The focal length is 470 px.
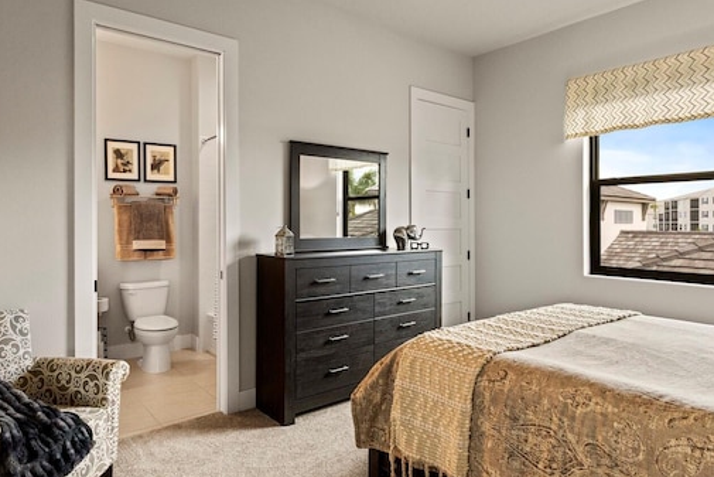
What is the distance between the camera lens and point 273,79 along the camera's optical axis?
3.29m

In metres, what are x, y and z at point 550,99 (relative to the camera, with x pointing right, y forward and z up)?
(1.66, 4.17, 1.19)

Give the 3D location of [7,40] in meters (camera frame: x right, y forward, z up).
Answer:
(-1.75, 2.29, 0.99)

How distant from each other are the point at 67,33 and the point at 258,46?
117 centimetres

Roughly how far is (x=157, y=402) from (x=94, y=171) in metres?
1.67

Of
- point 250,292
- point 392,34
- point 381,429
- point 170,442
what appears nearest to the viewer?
point 381,429

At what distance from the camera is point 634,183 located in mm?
3788

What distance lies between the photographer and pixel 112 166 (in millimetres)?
4270

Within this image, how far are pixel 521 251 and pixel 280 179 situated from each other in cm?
236

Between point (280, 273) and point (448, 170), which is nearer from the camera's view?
point (280, 273)

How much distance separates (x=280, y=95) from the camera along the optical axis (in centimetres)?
333

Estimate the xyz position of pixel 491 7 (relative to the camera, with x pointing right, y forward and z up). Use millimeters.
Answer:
(1020, 3686, 1761)

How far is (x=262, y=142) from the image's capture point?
3242mm

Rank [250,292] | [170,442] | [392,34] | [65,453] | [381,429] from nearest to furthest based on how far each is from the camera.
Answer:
[65,453]
[381,429]
[170,442]
[250,292]
[392,34]

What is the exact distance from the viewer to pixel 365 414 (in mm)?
2142

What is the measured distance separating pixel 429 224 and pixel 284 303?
1.95 metres

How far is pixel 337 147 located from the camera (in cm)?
363

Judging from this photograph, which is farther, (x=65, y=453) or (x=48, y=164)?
(x=48, y=164)

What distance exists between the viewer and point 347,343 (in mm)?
3217

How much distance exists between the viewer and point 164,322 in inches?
158

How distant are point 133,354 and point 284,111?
2772mm

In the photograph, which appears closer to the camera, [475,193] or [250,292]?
[250,292]

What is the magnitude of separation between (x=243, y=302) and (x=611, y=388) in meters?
2.26
